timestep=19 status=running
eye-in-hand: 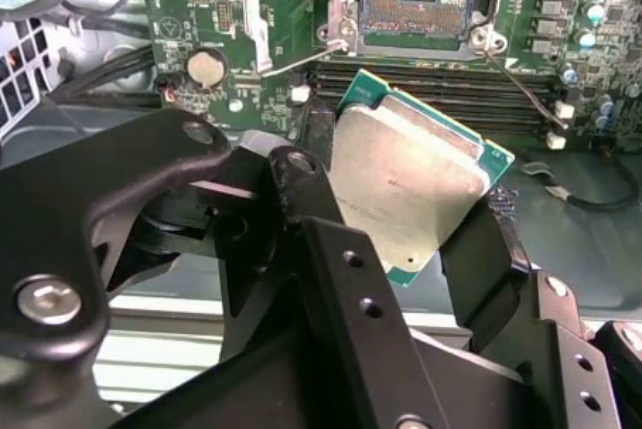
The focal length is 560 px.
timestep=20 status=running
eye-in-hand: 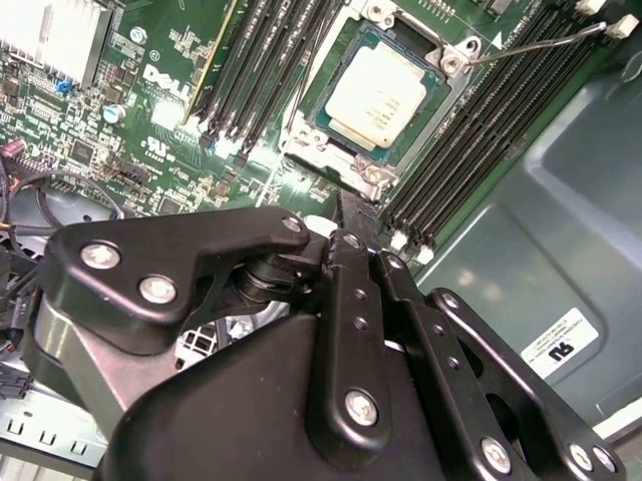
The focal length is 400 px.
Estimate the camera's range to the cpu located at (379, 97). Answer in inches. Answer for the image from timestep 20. 8.1
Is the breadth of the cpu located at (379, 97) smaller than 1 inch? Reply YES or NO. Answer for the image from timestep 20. NO.
